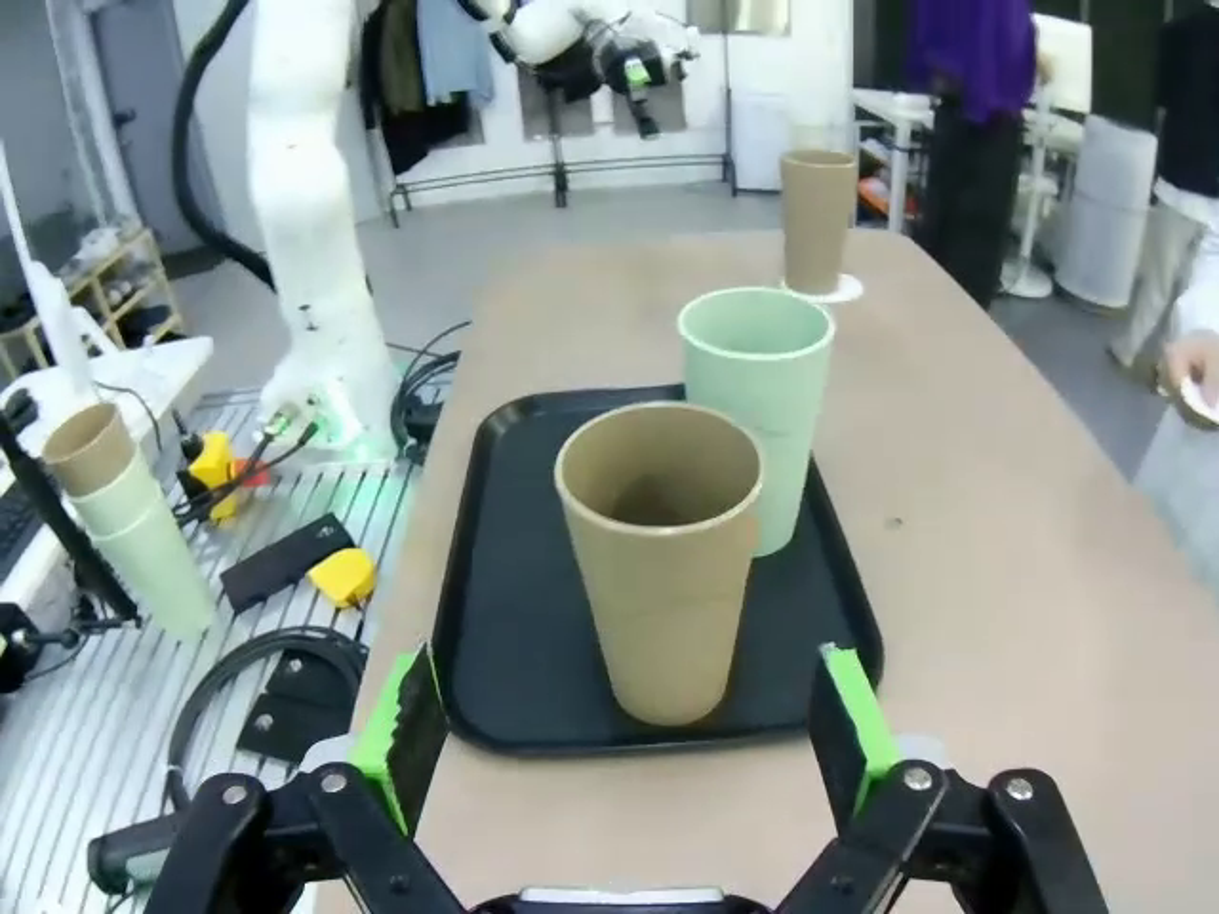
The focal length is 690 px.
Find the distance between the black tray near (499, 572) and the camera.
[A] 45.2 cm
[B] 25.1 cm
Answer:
A
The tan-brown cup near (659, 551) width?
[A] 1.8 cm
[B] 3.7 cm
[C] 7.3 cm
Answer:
C
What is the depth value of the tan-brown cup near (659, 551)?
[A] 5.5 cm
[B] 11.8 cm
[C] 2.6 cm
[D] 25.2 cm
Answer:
D
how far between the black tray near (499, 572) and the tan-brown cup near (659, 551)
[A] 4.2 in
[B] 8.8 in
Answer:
B
